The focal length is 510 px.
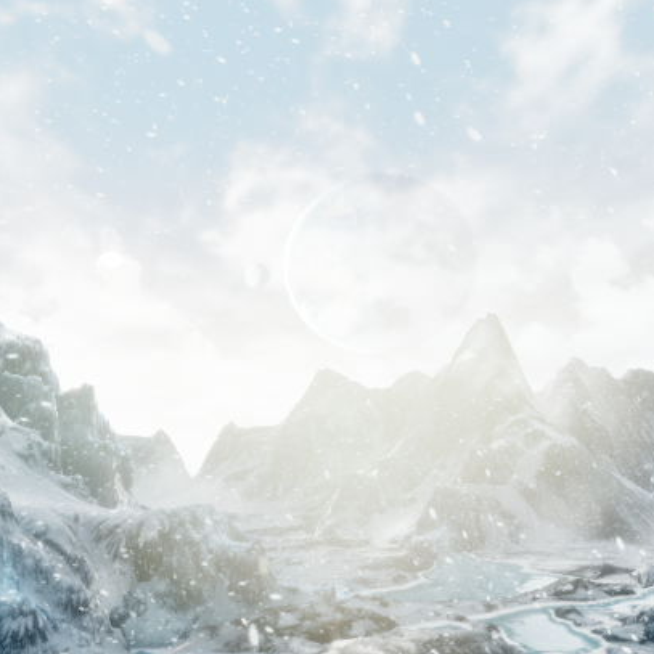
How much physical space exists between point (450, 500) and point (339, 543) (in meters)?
12.6

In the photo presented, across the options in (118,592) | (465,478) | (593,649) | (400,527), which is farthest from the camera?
(465,478)

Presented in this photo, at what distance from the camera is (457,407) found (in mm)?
76239

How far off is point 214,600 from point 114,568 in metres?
4.84

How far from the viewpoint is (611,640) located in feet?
63.0

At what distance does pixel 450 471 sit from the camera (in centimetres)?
6558

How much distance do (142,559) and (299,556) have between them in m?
21.8

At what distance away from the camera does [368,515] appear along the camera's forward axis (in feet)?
194

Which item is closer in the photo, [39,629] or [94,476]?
[39,629]

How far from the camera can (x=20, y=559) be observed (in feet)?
58.3

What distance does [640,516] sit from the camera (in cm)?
5101

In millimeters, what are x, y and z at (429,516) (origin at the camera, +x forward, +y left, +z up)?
(50425, -10432, -19434)

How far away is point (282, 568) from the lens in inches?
1454

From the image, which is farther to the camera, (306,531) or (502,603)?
(306,531)

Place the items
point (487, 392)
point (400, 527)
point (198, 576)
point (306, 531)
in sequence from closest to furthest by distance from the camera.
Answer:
1. point (198, 576)
2. point (400, 527)
3. point (306, 531)
4. point (487, 392)

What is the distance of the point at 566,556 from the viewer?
133 feet

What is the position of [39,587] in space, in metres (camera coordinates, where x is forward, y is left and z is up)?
(17.80, 10.23, -9.40)

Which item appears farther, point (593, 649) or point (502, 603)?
point (502, 603)

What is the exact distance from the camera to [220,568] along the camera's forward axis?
25.3 metres

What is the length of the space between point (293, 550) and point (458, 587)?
18273mm

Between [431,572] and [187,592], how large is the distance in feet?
66.1

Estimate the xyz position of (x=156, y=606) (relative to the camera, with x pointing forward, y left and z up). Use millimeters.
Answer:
(21893, 7473, -12462)

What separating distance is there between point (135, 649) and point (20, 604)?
21.7 ft
